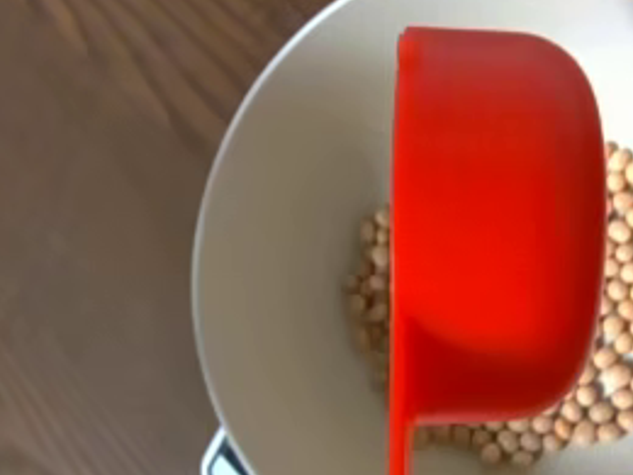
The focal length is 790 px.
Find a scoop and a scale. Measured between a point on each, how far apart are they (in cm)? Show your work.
Scoop: pixel (500, 144), depth: about 9.2 cm
Scale: pixel (217, 471), depth: about 33.9 cm
Offset in the image plane: about 12.2 cm
Depth offset = 33.9 - 9.2 = 24.7 cm
Distance = sqrt(offset in the image plane^2 + depth offset^2) = sqrt(12.2^2 + 24.7^2) = 27.5 cm
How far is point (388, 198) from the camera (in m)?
0.274
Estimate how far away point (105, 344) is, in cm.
39.2
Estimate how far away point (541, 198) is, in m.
0.091
